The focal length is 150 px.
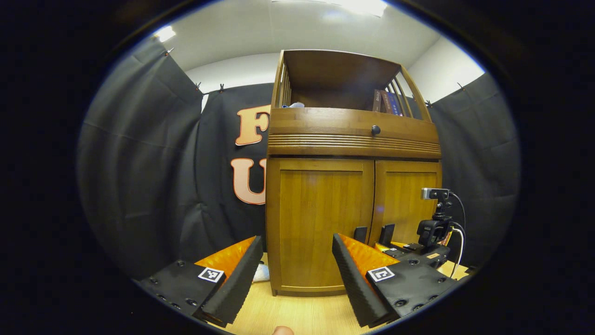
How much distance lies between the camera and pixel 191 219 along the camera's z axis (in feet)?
2.433

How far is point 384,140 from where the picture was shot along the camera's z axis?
14.03 inches

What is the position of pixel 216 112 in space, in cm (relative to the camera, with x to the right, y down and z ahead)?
(-63.3, -51.9, 96.8)

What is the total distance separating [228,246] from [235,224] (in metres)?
0.245

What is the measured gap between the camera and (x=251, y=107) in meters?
0.967

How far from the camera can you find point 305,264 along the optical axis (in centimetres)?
35.9

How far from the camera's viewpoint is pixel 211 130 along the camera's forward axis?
0.938 metres

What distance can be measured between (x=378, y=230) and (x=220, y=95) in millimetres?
1423

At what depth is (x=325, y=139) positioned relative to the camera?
1.220 feet

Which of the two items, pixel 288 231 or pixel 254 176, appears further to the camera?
pixel 254 176

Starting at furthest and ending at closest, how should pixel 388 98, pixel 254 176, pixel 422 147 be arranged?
1. pixel 254 176
2. pixel 388 98
3. pixel 422 147

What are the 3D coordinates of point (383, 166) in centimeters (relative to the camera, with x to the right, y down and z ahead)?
(23.7, -1.3, 35.8)

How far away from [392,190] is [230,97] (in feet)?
4.163

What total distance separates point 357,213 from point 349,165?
14.8 cm

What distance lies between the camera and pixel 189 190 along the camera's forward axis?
2.537 ft

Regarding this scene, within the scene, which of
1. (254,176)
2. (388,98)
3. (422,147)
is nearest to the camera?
(422,147)

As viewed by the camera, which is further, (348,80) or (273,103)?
(348,80)

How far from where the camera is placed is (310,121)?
1.260 ft

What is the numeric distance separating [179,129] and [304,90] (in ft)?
2.866

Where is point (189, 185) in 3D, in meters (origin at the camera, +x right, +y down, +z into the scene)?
(-0.700, 0.114, 0.779)

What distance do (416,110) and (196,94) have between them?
1.792 meters

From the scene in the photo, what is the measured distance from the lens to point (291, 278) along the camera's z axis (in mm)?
361

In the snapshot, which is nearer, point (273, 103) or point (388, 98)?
point (273, 103)
